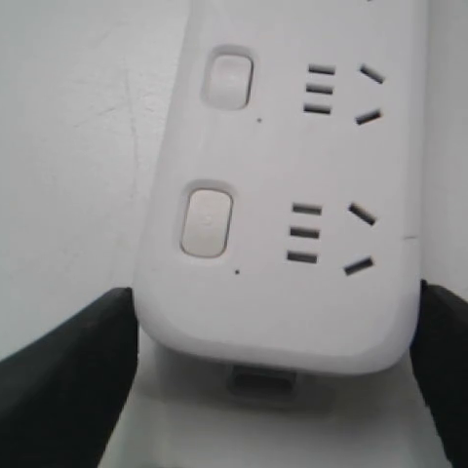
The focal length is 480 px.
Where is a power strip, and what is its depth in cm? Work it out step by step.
Pixel: (280, 255)
Edge pixels: (156, 181), (419, 188)
Span in pixels = sqrt((419 - 156)^2 + (188 - 181)^2) = 263 px
Physical span: about 6.1 cm
Distance = focal length * physical span / span in pixels = 480 * 6.1 / 263 = 11.1 cm
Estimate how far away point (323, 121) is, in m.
0.113
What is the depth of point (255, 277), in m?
0.102
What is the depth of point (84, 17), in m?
0.172
